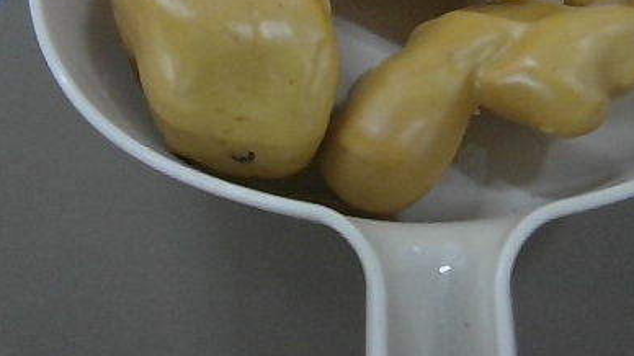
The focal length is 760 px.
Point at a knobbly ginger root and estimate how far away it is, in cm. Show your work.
Position in the image: (543, 64)
Edge pixels: (497, 5), (550, 133)
Apparent size = sqrt((550 - 497)^2 + (133 - 5)^2) = 139 px
Actual size ≈ 4.1 cm
Distance = focal length * actual size / apparent size = 760 * 4.1 / 139 = 22.4 cm
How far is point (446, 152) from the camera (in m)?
0.21
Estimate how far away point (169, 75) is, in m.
0.19
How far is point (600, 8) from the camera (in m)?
0.22
